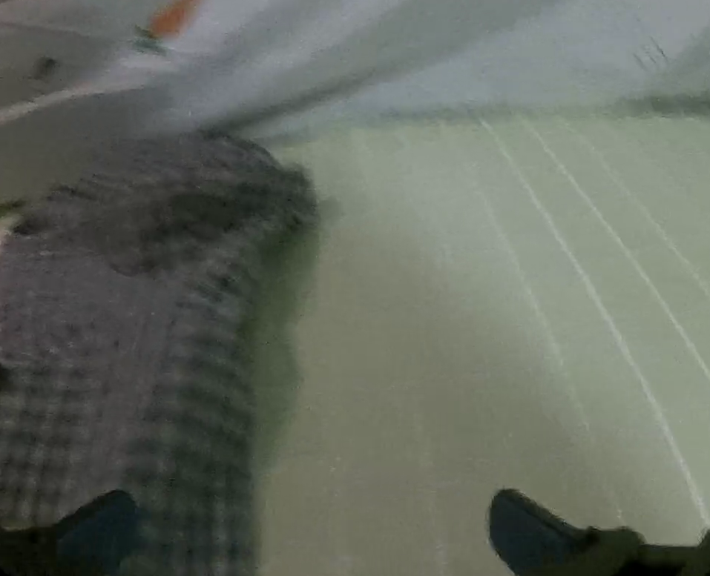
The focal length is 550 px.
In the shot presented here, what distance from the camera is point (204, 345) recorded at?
24.4cm

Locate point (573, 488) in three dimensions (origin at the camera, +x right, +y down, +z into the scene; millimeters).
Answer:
(90, 79, 204)

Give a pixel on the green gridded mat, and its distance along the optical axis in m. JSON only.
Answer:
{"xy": [566, 326], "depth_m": 0.279}

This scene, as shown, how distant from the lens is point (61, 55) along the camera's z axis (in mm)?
412

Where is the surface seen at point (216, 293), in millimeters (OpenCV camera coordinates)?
(-69, 2, 271)

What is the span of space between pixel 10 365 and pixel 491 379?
24.1cm

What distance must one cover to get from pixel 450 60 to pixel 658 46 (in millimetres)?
223

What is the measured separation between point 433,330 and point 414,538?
0.12 metres

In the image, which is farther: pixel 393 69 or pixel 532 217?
pixel 393 69

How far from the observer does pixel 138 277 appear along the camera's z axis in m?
0.31

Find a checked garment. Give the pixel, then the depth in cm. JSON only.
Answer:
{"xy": [128, 348], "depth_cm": 24.8}

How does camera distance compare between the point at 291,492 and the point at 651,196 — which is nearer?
the point at 291,492

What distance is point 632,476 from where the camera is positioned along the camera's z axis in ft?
0.67

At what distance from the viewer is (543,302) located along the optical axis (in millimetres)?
296

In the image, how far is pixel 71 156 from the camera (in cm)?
47.6

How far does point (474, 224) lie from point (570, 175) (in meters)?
0.11

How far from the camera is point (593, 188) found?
1.281 ft

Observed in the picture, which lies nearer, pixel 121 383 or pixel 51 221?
pixel 121 383

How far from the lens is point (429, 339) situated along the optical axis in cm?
28.5
